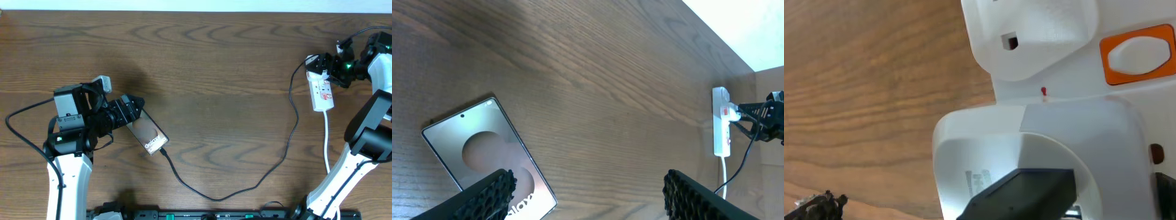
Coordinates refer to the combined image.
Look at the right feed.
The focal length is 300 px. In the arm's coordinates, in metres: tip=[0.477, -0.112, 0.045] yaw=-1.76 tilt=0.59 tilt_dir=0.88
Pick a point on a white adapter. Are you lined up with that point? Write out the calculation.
White adapter: at (1039, 162)
Where the gripper would land: (1043, 157)
Gap right in the image ~ 0.021 m
Gap up in the image ~ 0.020 m
Image right, in the arm's axes = (cos(yaw), sin(yaw)) = (cos(-1.76), sin(-1.76)) = (-0.188, -0.982)
Image up, in the arm's axes = (-sin(yaw), cos(yaw)) = (0.982, -0.188)
Move = gap right * image right + gap up * image up = 0.021 * (-0.188, -0.982) + 0.020 * (0.982, -0.188) = (0.016, -0.024) m
Target = tip + move = (0.477, -0.112) + (0.016, -0.024) = (0.493, -0.136) m
Distance to move = sqrt(0.016**2 + (-0.024)**2) = 0.029 m
Lined up (within 0.02 m)? 0.029 >= 0.02, so no
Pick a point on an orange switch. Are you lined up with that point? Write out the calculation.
Orange switch: at (1140, 56)
Where the gripper would land: (1043, 157)
Gap right in the image ~ 0.040 m
Gap up in the image ~ 0.047 m
Image right, in the arm's axes = (cos(yaw), sin(yaw)) = (cos(-1.76), sin(-1.76)) = (-0.188, -0.982)
Image up, in the arm's axes = (-sin(yaw), cos(yaw)) = (0.982, -0.188)
Move = gap right * image right + gap up * image up = 0.040 * (-0.188, -0.982) + 0.047 * (0.982, -0.188) = (0.039, -0.048) m
Target = tip + move = (0.477, -0.112) + (0.039, -0.048) = (0.516, -0.160) m
Distance to move = sqrt(0.039**2 + (-0.048)**2) = 0.062 m
Lined up (within 0.02 m)? 0.062 >= 0.02, so no
